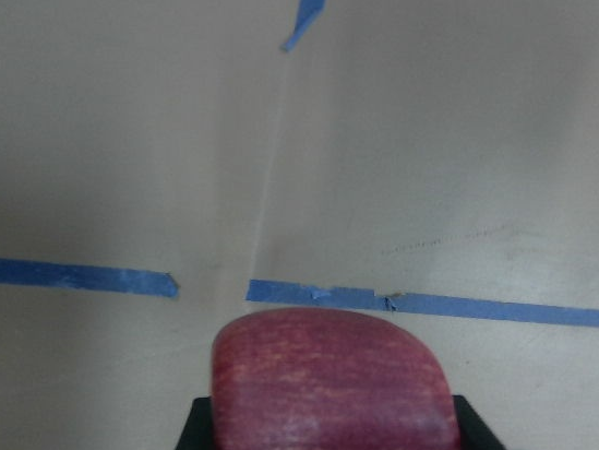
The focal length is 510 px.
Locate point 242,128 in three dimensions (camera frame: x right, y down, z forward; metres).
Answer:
(-0.022, -0.038, 0.201)

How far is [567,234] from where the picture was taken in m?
0.256

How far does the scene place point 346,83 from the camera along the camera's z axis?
0.208 m

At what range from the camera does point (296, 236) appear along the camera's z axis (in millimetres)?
217

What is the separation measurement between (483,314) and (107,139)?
191 millimetres

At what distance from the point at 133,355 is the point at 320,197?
0.103m

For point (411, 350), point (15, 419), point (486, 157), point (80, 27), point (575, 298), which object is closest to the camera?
point (411, 350)

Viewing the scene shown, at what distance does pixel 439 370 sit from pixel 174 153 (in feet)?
0.404

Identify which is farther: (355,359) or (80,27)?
(80,27)

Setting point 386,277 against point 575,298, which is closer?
point 386,277

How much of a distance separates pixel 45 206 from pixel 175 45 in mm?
77

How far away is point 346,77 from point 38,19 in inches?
4.51

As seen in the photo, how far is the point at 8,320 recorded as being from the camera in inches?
7.60

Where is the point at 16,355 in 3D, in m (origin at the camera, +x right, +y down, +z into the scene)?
(-0.112, 0.052, 0.197)

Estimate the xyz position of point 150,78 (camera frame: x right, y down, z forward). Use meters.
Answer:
(-0.055, -0.054, 0.187)

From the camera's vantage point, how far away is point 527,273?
255 mm

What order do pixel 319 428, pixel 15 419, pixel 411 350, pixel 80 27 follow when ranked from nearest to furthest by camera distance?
pixel 319 428 → pixel 411 350 → pixel 80 27 → pixel 15 419

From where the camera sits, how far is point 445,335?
0.250m

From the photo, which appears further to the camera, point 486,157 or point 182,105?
point 486,157

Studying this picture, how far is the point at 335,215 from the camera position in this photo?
22.0 cm

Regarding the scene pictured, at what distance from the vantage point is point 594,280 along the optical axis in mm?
267

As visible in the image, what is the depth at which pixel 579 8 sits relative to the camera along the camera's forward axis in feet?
0.751

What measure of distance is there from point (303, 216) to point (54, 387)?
125mm
